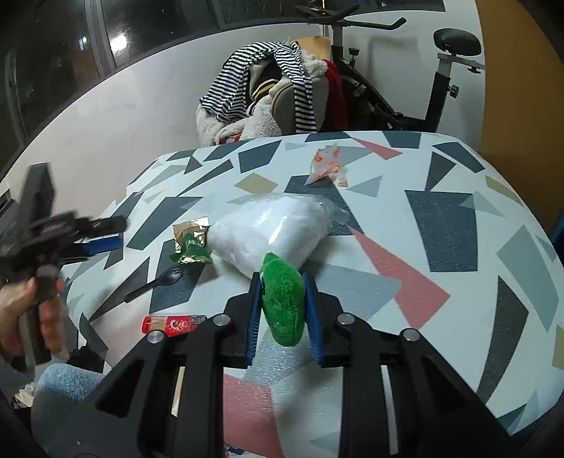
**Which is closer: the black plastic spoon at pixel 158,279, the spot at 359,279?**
The spot at 359,279

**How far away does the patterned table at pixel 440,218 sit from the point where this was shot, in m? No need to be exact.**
0.21m

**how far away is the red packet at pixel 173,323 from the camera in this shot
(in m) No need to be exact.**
0.18m

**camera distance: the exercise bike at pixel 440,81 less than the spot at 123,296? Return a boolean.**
False

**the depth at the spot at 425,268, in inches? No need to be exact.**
7in

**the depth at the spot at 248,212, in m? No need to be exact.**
0.20m

